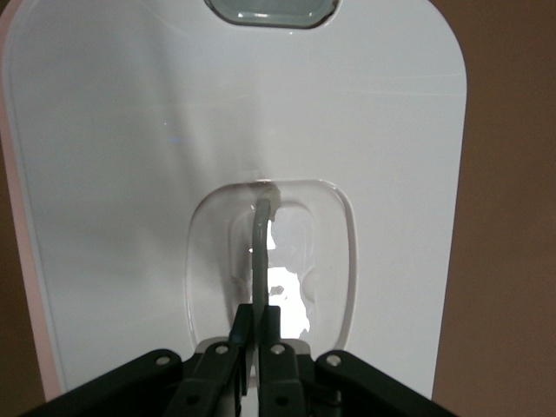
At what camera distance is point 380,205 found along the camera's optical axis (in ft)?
0.761

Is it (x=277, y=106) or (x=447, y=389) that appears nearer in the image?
(x=277, y=106)

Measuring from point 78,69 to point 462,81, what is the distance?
0.226 meters

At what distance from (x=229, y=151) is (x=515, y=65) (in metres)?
0.363

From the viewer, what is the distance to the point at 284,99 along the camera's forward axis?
199 millimetres

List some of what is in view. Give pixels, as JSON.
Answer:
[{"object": "clear handle", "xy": [259, 234]}]

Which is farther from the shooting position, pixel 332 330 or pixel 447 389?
pixel 447 389

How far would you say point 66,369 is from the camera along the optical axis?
19.6 centimetres

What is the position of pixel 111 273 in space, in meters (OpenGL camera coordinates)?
(-0.097, -0.035, -0.192)

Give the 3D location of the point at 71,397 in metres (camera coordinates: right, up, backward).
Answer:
(-0.058, -0.052, -0.093)

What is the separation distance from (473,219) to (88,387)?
0.426m

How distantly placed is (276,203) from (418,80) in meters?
0.119

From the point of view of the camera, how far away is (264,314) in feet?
0.493

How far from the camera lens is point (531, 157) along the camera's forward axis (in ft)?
1.329

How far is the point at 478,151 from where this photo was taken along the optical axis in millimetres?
388

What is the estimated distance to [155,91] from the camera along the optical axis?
0.586 feet

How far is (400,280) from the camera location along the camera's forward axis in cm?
25.0

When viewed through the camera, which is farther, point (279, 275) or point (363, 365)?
point (279, 275)
